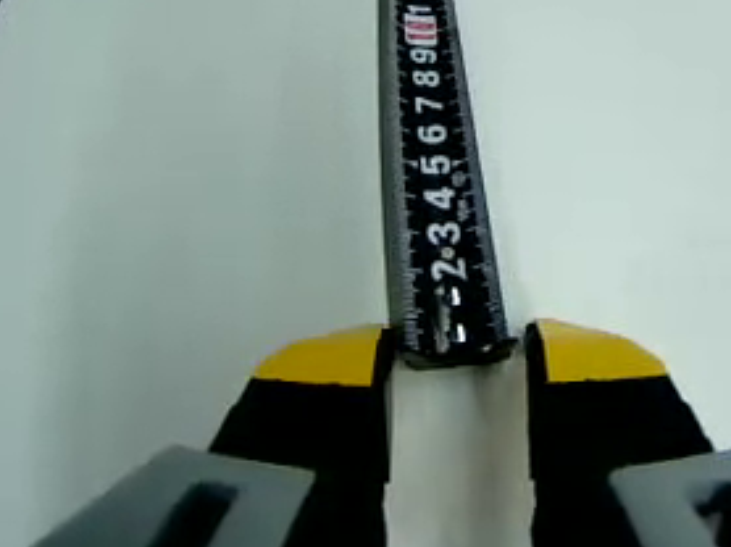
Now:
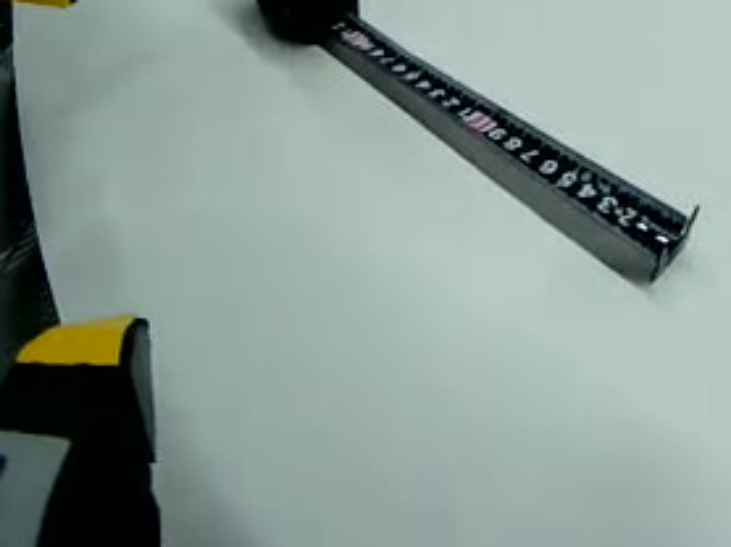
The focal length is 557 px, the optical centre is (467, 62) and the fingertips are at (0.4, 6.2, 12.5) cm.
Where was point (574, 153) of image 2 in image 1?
[472, 136]
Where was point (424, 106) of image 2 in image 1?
out of view
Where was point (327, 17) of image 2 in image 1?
out of view
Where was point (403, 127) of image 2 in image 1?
out of view
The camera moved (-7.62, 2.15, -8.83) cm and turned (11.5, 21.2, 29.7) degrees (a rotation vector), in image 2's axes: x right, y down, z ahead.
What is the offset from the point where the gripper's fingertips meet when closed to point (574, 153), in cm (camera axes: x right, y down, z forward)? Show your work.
Same point in image 1: (472, 136)
Lens distortion: small
Without the rotation = (472, 136) rotated by (-11.5, -21.2, -29.7) degrees = (333, 300)
Disparity in x = 333 - 574 = -241 px
Pixels from centre = 333 - 467 = -134 px
Depth = (focal length · move right - pixels from centre · move ahead) / disparity = (557 · (-7.62) - (-134) · (-8.83)) / (-241) = (-4244.34 - 1183.22) / (-241) = -5427.56 / (-241) = 22.5 cm
Right of the camera = (x - centre x) · depth / focal length = (574 - 467) · 22.5 / 557 = 4.3 cm
Down from the camera = (y - centre y) · depth / focal length = (153 - 62) · 22.5 / 557 = 3.7 cm
Offset = (right, down, depth) - fingertips = (4.3, 3.7, 22.5) - (0.4, 6.2, 12.5) = (3.9, -2.5, 10.0) cm
Between the fingers? no
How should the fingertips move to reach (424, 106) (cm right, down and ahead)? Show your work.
Same point in image 1: out of view, so can't triangulate
Depth by eye ≈ 26.2 cm
Right of the camera = (x - centre x) · depth / focal length = (424 - 467) · 26.2 / 557 = -2.0 cm
Down from the camera = (y - centre y) · depth / focal length = (106 - 62) · 26.2 / 557 = 2.1 cm
Offset = (right, down, depth) - fingertips = (-2.0, 2.1, 26.2) - (0.4, 6.2, 12.5) = (-2.4, -4.1, 13.7) cm
Between the fingers? no
